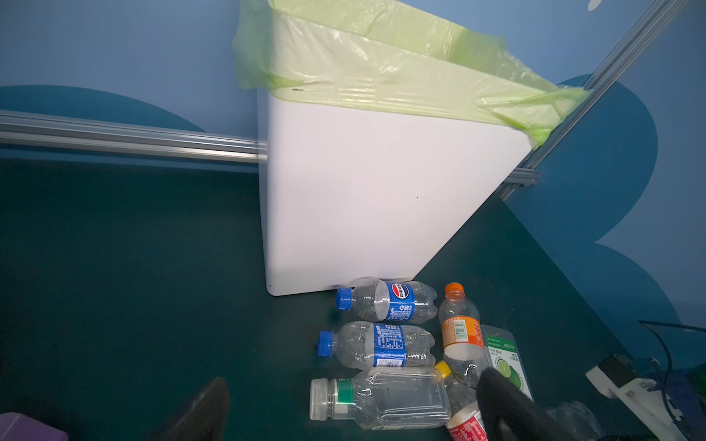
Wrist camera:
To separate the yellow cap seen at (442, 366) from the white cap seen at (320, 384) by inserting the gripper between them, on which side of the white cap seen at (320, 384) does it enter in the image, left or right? right
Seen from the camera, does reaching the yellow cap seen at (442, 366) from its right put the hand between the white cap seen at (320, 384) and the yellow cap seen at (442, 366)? no
